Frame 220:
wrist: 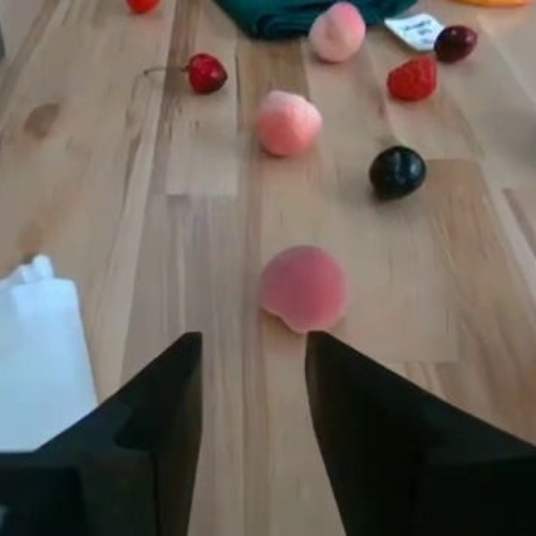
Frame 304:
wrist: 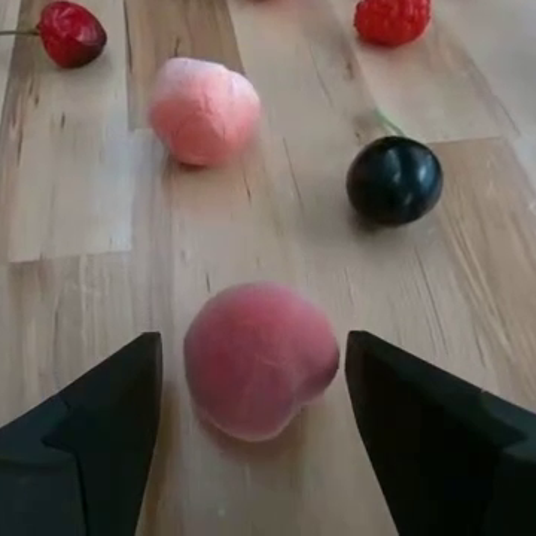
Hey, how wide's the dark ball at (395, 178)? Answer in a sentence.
I'd estimate 2.5 cm.
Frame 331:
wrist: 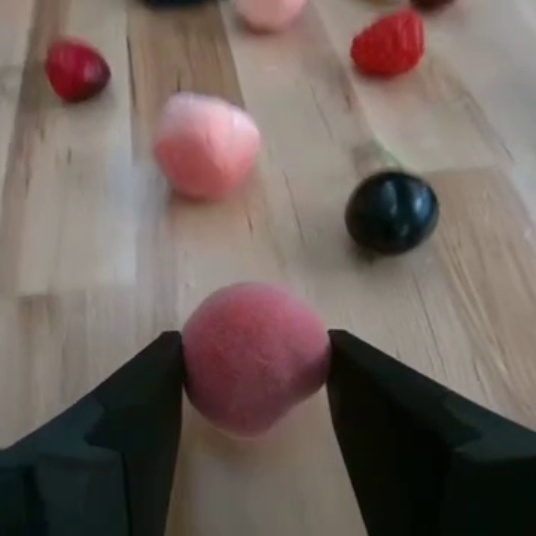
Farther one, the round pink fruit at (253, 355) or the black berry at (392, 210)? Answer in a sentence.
The black berry is farther.
